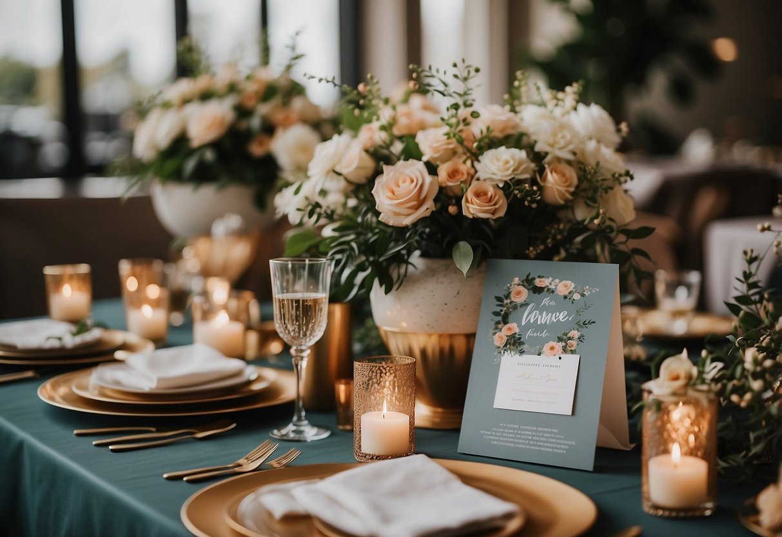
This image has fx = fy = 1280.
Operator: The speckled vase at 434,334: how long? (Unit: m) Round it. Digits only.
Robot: 0.2
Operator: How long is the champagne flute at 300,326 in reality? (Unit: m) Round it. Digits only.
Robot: 0.2
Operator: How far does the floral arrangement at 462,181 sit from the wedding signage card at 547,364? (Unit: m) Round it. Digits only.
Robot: 0.2
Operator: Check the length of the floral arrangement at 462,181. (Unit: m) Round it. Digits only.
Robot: 0.4
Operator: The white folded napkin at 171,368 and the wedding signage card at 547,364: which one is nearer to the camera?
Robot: wedding signage card
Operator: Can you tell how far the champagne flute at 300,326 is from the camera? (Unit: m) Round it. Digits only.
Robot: 1.4
